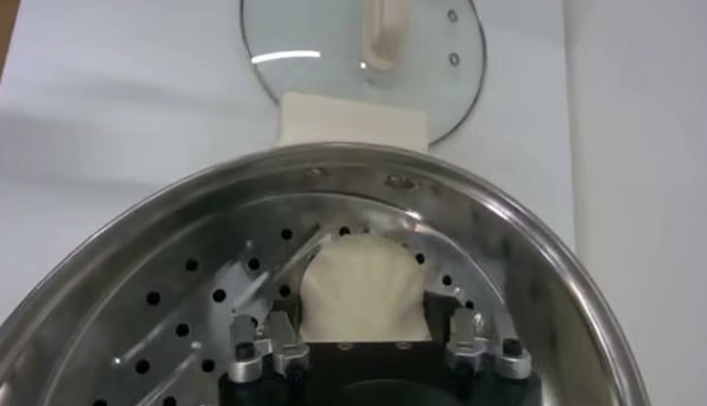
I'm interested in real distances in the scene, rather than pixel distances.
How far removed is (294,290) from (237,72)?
0.264m

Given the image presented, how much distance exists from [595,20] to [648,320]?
366 mm

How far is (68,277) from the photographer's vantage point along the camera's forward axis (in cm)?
14.1

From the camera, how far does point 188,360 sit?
0.679 feet

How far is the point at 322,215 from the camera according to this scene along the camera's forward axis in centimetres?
24.1

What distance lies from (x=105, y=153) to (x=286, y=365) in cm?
30.7

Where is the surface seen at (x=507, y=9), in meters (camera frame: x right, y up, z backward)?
(0.197, 0.247, -0.525)

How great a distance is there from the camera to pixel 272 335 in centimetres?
15.9

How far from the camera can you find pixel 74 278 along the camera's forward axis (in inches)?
5.62

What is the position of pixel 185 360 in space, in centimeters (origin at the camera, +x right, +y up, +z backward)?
(-8.7, -8.2, -20.7)

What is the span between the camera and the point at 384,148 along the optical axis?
18.3cm

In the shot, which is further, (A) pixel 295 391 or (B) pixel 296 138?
(B) pixel 296 138

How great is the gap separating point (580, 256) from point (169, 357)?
0.459 metres

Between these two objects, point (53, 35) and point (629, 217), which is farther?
point (629, 217)

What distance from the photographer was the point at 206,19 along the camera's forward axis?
0.407 meters

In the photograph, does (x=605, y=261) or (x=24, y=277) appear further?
(x=605, y=261)

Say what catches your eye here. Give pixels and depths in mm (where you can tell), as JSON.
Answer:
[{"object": "baozi", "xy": [362, 286]}, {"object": "perforated tray", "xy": [170, 347], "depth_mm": 206}]

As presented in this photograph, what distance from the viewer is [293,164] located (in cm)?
17.3
